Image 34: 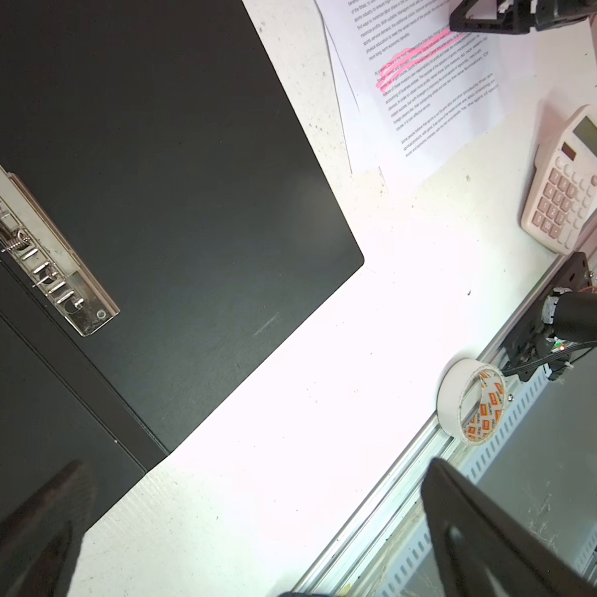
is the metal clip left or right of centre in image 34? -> left
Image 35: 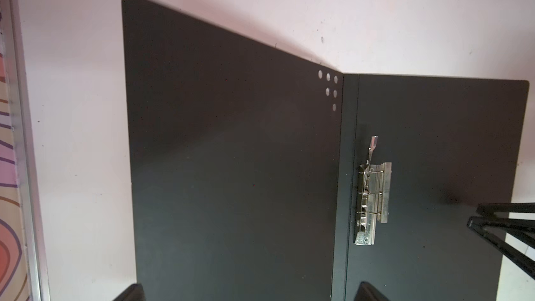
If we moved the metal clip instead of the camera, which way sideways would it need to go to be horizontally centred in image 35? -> left
